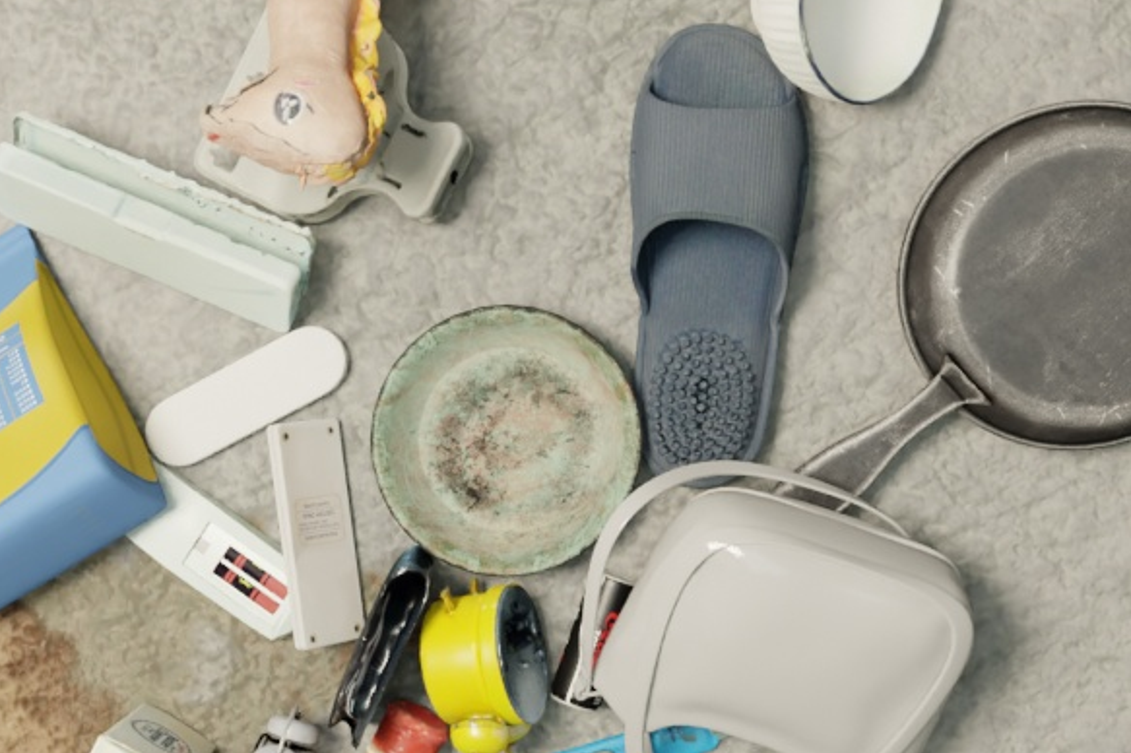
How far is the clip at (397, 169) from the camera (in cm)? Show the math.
Edges: (193, 150), (471, 150)
Physical size across the line of sight ≈ 16.4 cm
Size in pixels = 471 - 193 = 278 px
Focal length ≈ 1780 px
Depth = focal length * physical size / size in pixels = 1780 * 16.4 / 278 = 105.0 cm
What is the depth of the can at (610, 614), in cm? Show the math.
Edges: (608, 575), (576, 707)
Physical size across the line of sight ≈ 8.0 cm
Size in pixels = sqrt((608 - 576)^2 + (707 - 575)^2) = 136 px
Depth = focal length * physical size / size in pixels = 1780 * 8.0 / 136 = 104.7 cm
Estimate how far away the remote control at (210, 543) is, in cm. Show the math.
Edges: (143, 524), (292, 629)
Physical size across the line of sight ≈ 11.2 cm
Size in pixels = sqrt((292 - 143)^2 + (629 - 524)^2) = 182 px
Depth = focal length * physical size / size in pixels = 1780 * 11.2 / 182 = 109.5 cm
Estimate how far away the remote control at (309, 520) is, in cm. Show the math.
Edges: (302, 419), (332, 646)
Physical size across the line of sight ≈ 13.8 cm
Size in pixels = sqrt((332 - 302)^2 + (646 - 419)^2) = 229 px
Depth = focal length * physical size / size in pixels = 1780 * 13.8 / 229 = 107.3 cm
